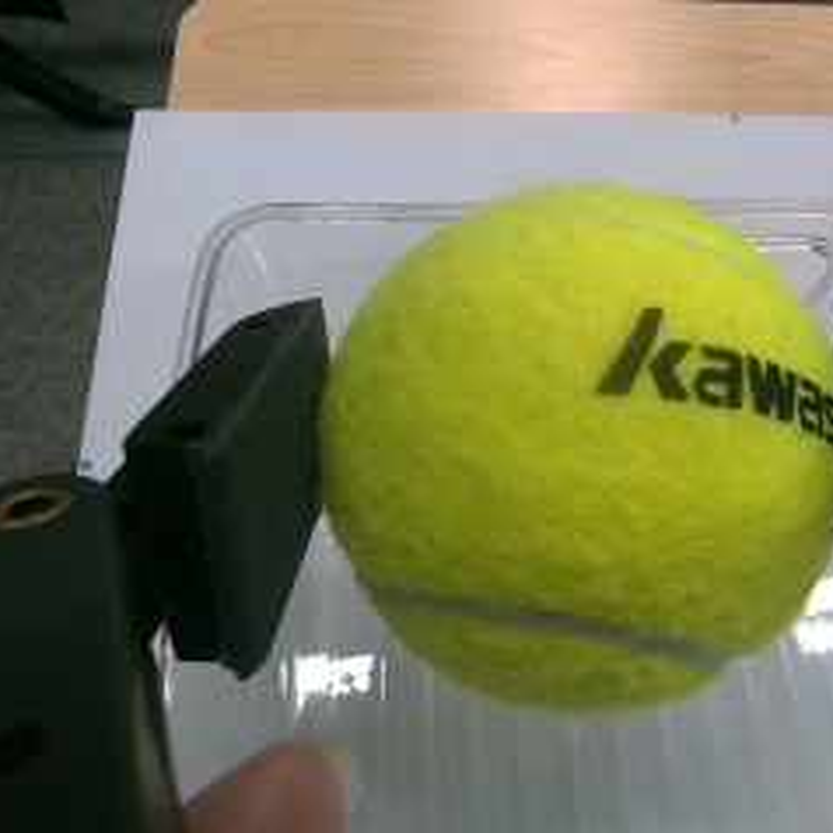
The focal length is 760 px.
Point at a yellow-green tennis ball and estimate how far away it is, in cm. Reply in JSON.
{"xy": [586, 442], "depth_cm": 6.3}
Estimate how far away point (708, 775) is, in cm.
16.2
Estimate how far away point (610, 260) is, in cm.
6.9
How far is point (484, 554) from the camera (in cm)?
6.5
